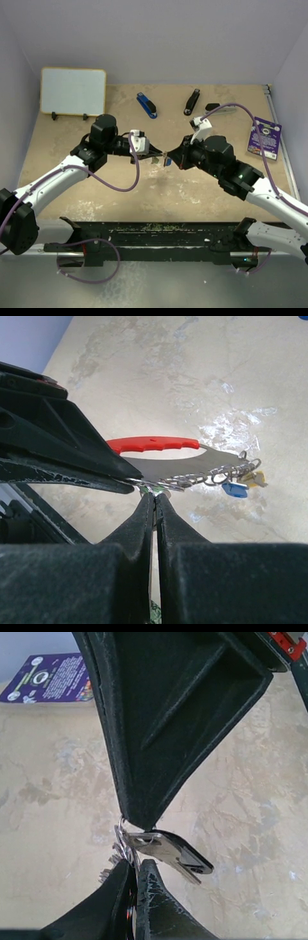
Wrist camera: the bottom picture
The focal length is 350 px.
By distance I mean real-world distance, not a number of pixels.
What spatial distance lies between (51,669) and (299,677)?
413 mm

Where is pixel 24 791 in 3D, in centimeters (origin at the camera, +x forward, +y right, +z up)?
(51.8, -19.2, -0.9)

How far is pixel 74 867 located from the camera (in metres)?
0.42

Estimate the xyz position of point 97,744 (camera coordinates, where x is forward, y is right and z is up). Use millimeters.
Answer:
(530, -85, 62)

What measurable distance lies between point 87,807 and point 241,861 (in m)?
0.21

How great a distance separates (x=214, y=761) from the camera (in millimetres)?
454

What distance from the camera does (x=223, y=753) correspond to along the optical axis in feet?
1.50

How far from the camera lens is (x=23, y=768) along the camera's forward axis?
1.790ft

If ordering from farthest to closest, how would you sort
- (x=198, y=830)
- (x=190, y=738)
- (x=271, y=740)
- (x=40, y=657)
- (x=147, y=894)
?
(x=40, y=657)
(x=271, y=740)
(x=198, y=830)
(x=190, y=738)
(x=147, y=894)

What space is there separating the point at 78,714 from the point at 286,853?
0.39m

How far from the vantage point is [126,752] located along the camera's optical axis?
0.442ft

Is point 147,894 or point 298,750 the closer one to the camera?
point 147,894

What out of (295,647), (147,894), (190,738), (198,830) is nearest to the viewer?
(147,894)

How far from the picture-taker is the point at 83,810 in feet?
1.53

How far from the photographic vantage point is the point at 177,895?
1.210 feet

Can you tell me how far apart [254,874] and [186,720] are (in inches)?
10.39

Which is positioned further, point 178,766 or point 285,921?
point 285,921

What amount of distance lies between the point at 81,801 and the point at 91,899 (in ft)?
1.28

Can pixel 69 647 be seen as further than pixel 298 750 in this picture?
Yes

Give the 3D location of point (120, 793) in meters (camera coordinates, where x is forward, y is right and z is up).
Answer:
(0.145, -0.014, -0.003)

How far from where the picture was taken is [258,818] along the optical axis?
39.4 centimetres

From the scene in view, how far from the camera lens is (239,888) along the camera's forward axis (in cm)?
35.6

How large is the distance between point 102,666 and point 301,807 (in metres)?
0.33
